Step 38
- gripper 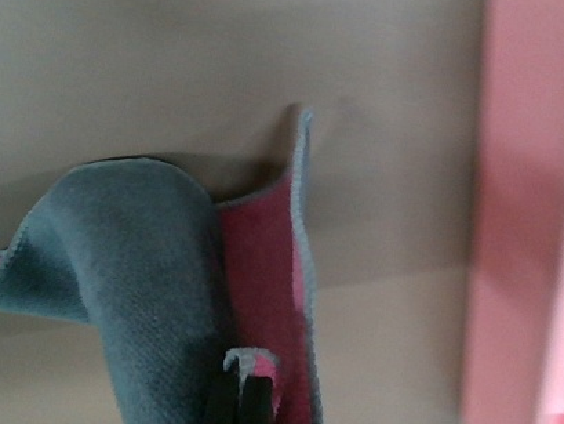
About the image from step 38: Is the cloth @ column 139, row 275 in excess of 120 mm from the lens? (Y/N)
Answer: Y
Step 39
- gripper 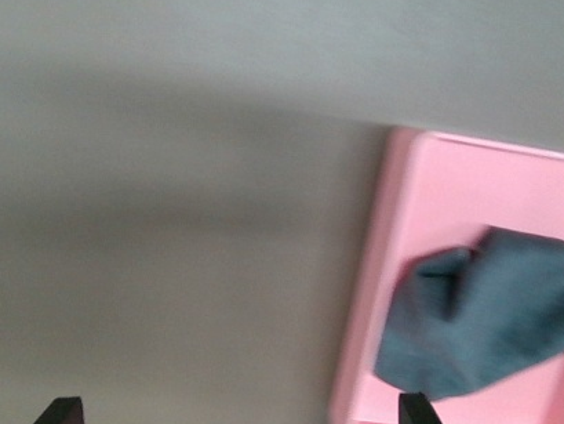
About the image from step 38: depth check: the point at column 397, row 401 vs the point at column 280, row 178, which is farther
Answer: The point at column 397, row 401 is the more distant one.
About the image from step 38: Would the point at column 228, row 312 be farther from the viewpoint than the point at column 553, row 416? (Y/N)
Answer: N
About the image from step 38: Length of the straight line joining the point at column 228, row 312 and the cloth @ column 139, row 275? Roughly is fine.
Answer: My estimate is 34 mm.
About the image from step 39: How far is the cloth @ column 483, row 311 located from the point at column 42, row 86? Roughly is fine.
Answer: 431 mm or so.
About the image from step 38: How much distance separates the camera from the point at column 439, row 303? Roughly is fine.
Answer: It's roughly 335 mm from the lens.
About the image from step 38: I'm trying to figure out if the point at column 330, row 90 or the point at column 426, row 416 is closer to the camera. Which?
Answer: Closer: the point at column 330, row 90
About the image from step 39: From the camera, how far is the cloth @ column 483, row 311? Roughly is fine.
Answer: Its depth is about 483 mm.
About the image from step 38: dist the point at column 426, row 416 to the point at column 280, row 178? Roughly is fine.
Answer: That's roughly 218 mm.
